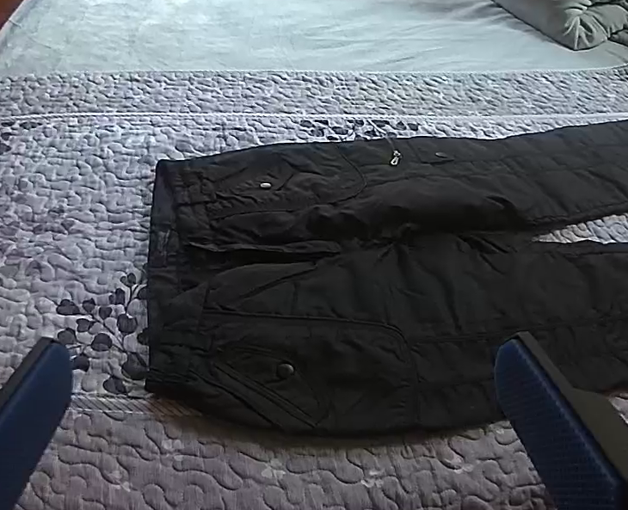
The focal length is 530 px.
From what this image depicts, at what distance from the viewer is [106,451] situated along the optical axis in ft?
1.39

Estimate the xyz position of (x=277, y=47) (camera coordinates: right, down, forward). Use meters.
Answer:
(-0.069, -0.402, 0.970)

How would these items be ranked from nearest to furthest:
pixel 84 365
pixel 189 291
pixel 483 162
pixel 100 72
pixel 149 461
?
1. pixel 149 461
2. pixel 84 365
3. pixel 189 291
4. pixel 483 162
5. pixel 100 72

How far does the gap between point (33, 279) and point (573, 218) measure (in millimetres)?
691

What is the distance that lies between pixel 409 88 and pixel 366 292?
0.48 meters

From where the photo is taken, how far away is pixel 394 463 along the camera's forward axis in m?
0.45

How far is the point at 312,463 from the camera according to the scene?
1.463 ft

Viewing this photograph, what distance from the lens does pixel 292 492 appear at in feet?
1.40

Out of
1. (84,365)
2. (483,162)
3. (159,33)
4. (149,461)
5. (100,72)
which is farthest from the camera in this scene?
(159,33)

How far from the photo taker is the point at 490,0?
4.032ft

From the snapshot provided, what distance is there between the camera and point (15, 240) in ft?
1.84

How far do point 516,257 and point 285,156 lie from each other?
13.28 inches

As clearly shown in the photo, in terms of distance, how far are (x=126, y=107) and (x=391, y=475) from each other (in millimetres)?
660

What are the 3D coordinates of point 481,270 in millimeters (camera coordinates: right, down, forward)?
(199, 22, 609)

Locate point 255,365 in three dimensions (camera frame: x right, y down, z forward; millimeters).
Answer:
(-55, 108, 504)

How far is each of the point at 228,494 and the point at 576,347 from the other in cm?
40.2

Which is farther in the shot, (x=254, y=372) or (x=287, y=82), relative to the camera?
(x=287, y=82)

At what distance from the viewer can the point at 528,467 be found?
1.495 ft

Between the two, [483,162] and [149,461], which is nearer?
[149,461]

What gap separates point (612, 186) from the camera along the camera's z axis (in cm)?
72.5

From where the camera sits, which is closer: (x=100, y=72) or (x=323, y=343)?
(x=323, y=343)

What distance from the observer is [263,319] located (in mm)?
535

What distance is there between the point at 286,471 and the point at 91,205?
0.40m
